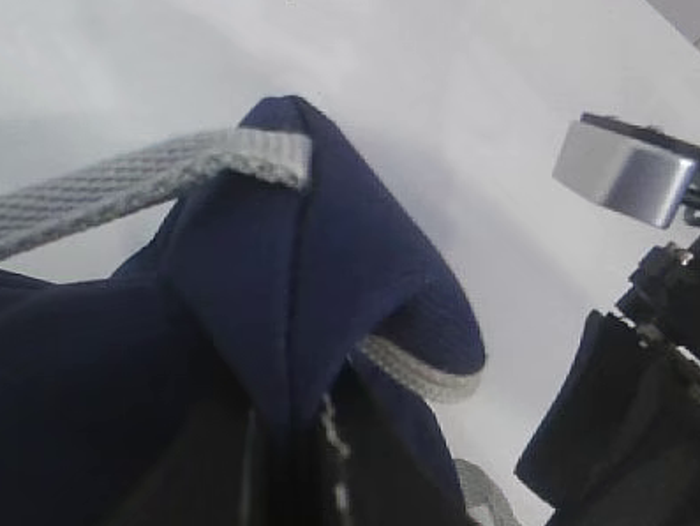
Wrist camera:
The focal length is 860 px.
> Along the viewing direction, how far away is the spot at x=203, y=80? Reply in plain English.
About 0.519 m from the camera.
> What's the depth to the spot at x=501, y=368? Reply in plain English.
Roughly 0.532 m from the viewpoint.
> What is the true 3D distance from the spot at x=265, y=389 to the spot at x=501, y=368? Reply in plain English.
Roughly 0.444 m in a straight line.
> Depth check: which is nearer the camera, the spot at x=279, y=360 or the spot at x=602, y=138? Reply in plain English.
The spot at x=279, y=360 is the nearer one.
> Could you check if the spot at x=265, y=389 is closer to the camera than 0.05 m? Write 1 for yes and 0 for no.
0
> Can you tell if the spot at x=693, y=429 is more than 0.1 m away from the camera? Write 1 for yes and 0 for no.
1
